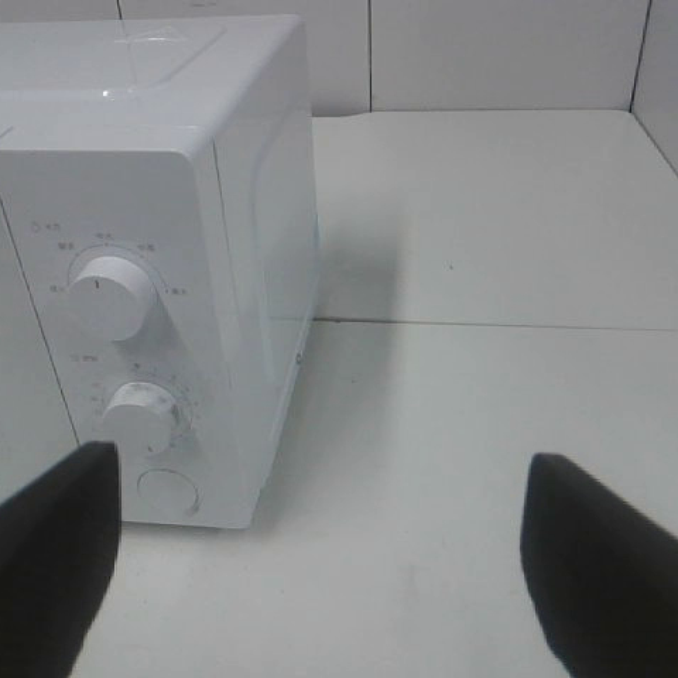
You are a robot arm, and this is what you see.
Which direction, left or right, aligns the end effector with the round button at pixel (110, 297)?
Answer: left
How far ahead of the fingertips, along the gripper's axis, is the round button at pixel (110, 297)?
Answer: about 20.2 cm
